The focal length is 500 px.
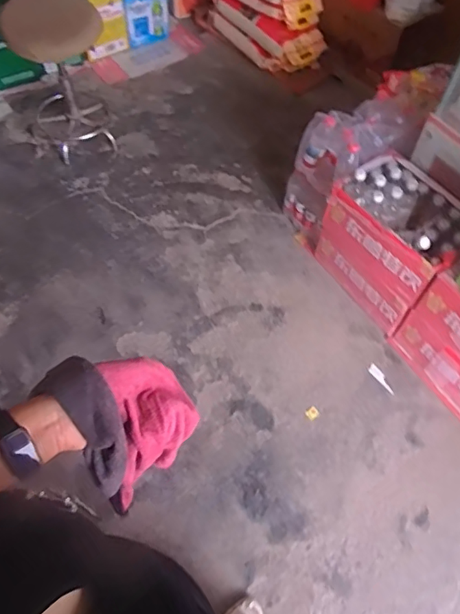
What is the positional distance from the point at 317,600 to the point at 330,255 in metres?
0.994

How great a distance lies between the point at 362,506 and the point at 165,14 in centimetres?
214.1

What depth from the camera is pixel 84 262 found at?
1698 millimetres

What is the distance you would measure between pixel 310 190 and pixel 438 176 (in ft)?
1.390

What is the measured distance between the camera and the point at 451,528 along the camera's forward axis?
1300 millimetres

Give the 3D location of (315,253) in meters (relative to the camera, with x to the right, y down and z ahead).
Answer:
(0.297, -0.183, 1.711)

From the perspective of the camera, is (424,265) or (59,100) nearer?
(424,265)

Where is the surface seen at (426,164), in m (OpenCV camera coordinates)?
(0.572, -0.414, 1.423)

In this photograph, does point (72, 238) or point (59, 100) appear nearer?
point (72, 238)

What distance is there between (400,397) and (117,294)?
94.5 centimetres

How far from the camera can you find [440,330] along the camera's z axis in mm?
1369

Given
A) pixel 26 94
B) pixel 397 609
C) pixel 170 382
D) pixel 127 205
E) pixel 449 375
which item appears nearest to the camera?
pixel 170 382

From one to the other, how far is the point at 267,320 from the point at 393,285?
40.9 centimetres

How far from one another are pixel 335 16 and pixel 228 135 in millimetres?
629

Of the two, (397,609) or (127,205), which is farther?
(127,205)

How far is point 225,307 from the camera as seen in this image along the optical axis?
1639mm

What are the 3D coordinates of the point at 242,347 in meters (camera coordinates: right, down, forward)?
(0.042, 0.126, 1.564)

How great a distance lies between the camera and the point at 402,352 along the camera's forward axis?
5.183ft

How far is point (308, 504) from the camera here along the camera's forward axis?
1.339 meters

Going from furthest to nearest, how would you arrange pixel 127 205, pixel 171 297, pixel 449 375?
pixel 127 205
pixel 171 297
pixel 449 375

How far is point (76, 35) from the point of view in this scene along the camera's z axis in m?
1.535

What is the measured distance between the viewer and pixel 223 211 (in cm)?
182.1

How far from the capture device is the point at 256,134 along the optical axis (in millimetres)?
2077
